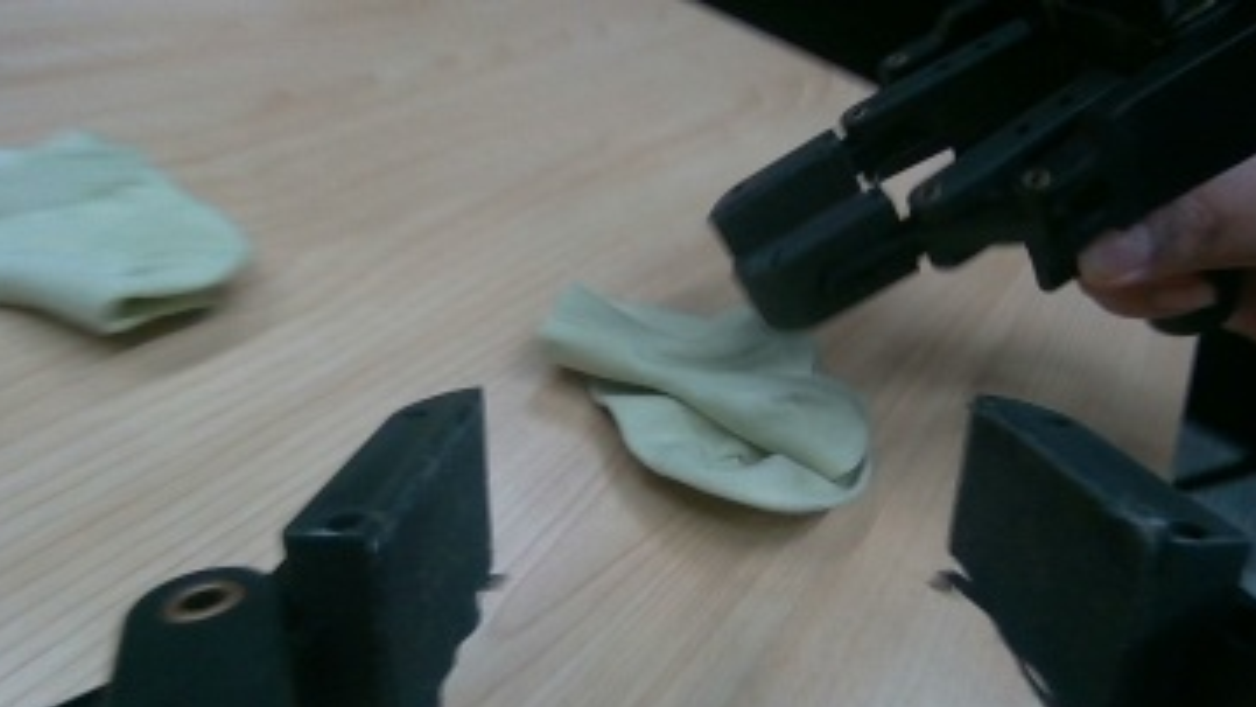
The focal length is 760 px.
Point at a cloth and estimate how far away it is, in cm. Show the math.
Position in the image: (739, 421)
Edges: (544, 332), (865, 453)
Span in the image = sqrt((865 - 544)**2 + (453 - 332)**2) = 343 px
Actual span ~ 9.1 cm
Distance = focal length * actual span / span in the image = 760 * 9.1 / 343 = 20.2 cm
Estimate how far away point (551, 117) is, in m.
0.328
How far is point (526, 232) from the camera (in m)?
0.260
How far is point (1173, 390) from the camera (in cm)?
28.3
